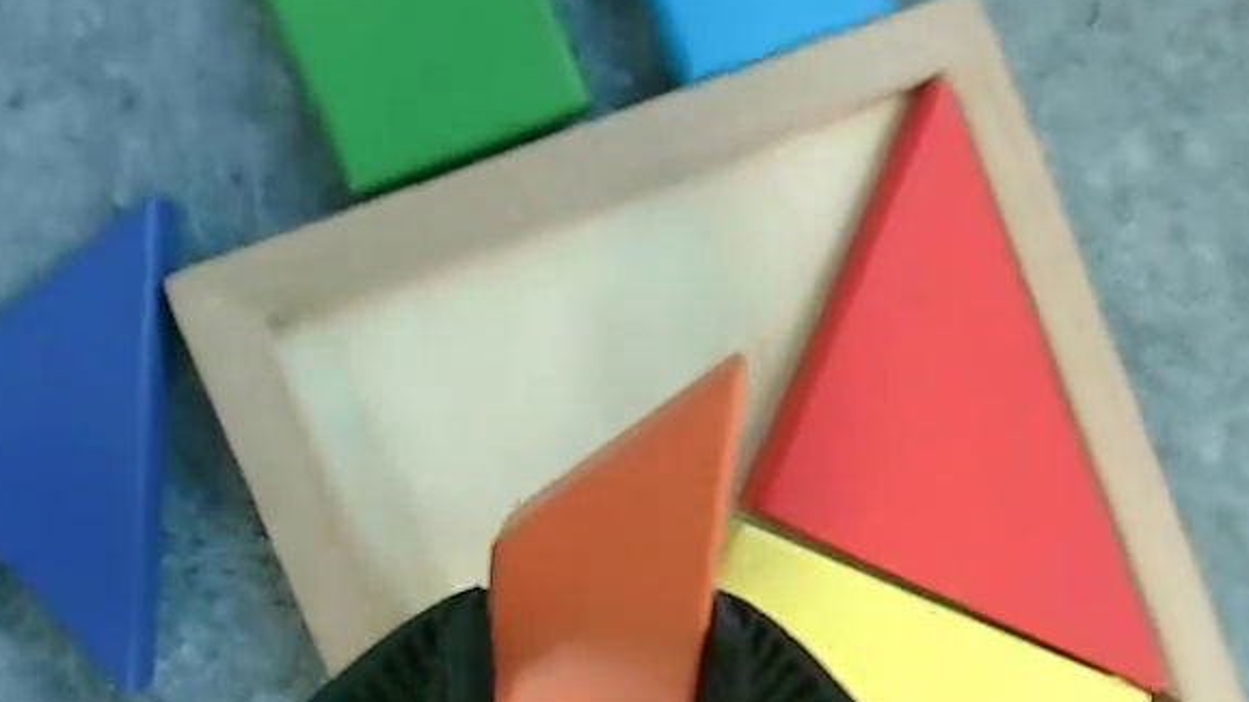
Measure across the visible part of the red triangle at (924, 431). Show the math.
True span ~ 5.0 cm
Edges: (743, 499), (1057, 382)
Apparent span = sqrt((1057 - 743)**2 + (499 - 382)**2) = 335 px
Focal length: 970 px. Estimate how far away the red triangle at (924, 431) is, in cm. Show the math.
Distance from the camera = focal length * true span / apparent span = 970 * 5.0 / 335 = 14.5 cm
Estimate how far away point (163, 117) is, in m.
0.134
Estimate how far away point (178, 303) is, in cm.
12.5
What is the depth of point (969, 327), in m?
0.142
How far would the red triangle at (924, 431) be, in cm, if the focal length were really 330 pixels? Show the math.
Distance from the camera = focal length * true span / apparent span = 330 * 5.0 / 335 = 4.9 cm
